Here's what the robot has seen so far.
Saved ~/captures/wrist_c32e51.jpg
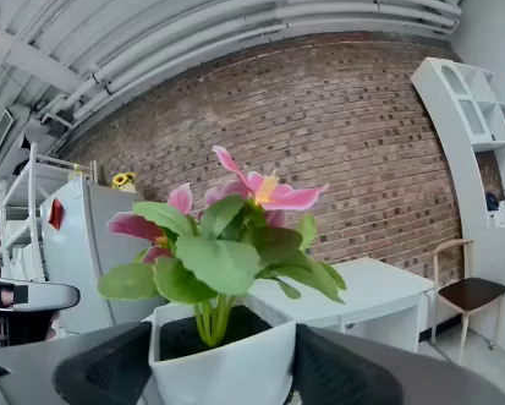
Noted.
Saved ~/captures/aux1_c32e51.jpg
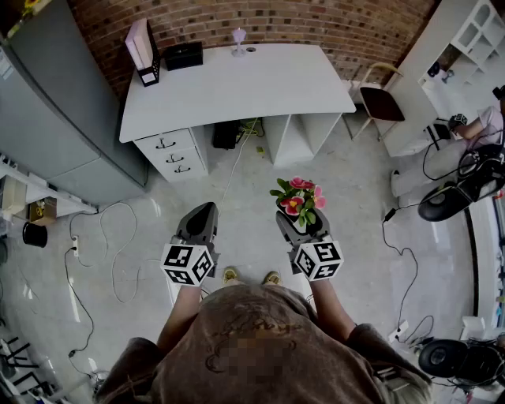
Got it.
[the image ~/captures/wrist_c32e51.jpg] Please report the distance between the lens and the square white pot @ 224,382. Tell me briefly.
Depth: 5.2 centimetres.
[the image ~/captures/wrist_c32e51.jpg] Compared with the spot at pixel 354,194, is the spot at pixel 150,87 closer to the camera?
no
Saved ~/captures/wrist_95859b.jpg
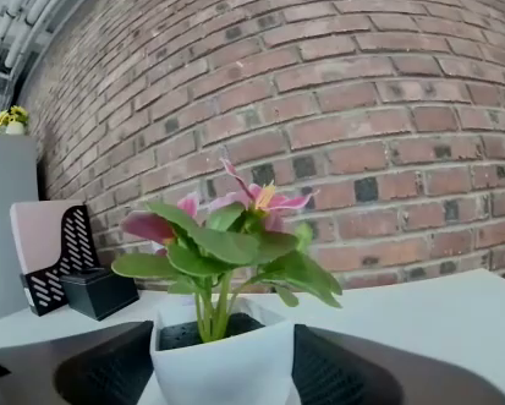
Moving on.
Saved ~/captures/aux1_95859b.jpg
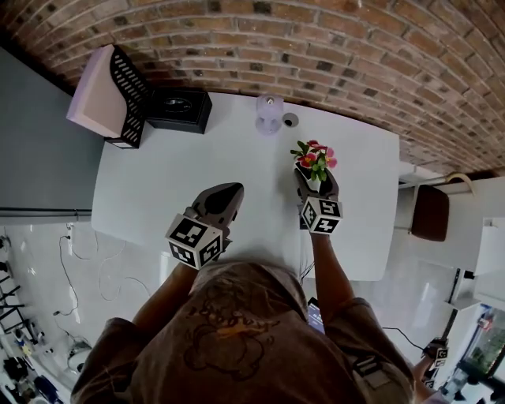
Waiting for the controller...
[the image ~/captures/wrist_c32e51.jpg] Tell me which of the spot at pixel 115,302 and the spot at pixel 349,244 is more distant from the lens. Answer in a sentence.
The spot at pixel 349,244 is further away.
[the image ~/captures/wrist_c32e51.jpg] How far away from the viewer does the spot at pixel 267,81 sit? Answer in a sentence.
It's roughly 135.2 centimetres from the lens.
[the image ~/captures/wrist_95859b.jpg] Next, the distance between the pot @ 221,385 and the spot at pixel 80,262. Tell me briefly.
Around 67.7 centimetres, point to point.
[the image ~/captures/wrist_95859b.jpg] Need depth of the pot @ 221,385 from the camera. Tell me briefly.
Close to 5.4 centimetres.
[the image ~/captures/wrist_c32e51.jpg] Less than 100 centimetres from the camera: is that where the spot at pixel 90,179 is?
no
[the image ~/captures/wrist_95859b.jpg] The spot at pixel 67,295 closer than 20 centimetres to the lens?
no
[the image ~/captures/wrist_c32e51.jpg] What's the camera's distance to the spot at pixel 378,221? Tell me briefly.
110.6 centimetres or so.
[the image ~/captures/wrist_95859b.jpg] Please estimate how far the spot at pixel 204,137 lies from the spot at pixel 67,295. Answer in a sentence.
The distance is about 54.0 centimetres.
